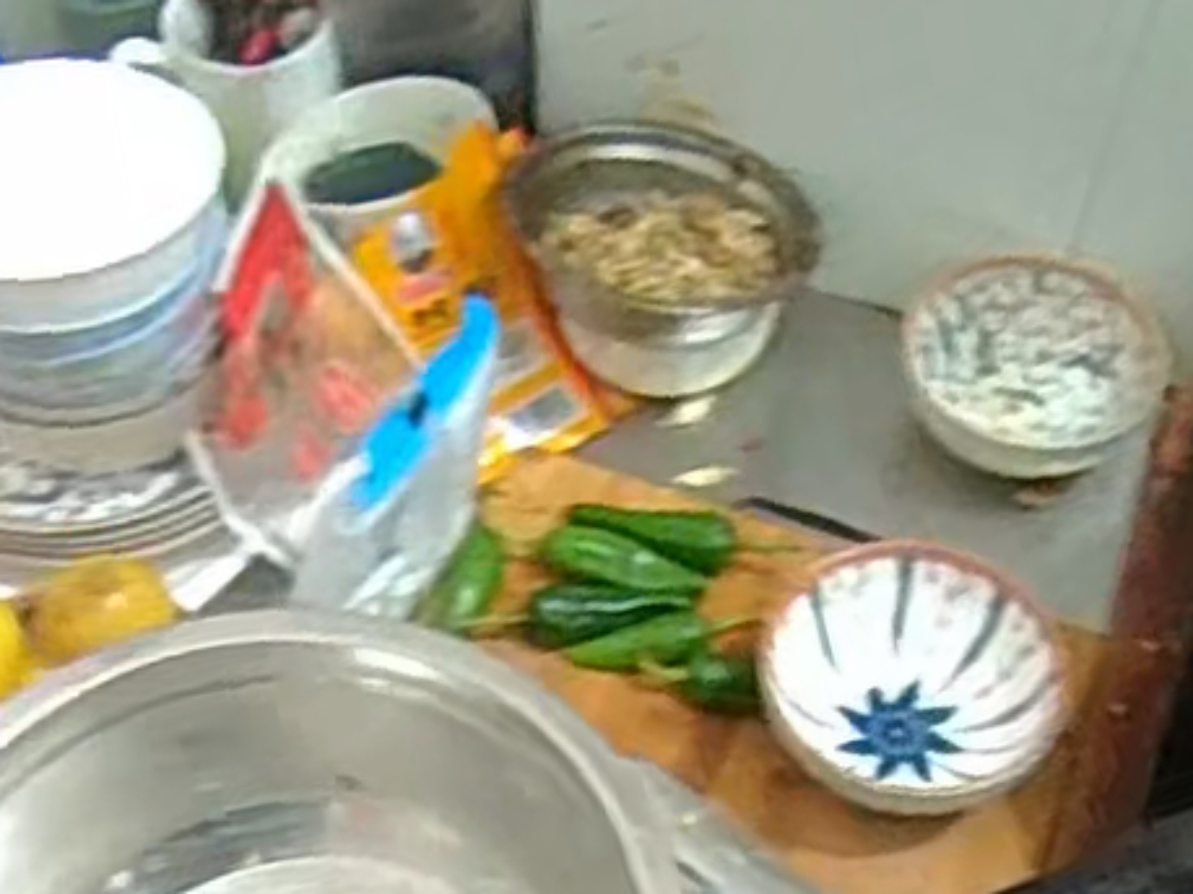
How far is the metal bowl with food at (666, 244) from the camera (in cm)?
81.3
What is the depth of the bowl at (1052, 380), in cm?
80.6
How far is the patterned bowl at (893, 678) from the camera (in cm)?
68.0
